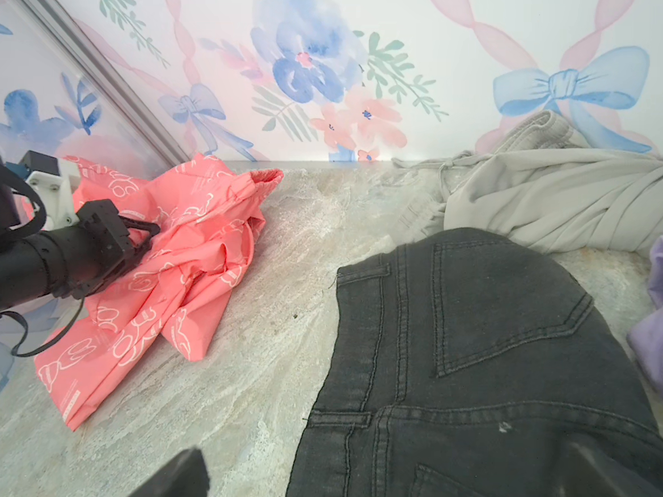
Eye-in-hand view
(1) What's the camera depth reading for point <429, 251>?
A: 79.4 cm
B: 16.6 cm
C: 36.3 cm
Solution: C
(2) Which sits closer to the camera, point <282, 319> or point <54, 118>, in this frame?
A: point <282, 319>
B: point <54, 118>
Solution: A
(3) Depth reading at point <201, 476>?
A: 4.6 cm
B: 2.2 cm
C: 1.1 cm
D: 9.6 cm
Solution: D
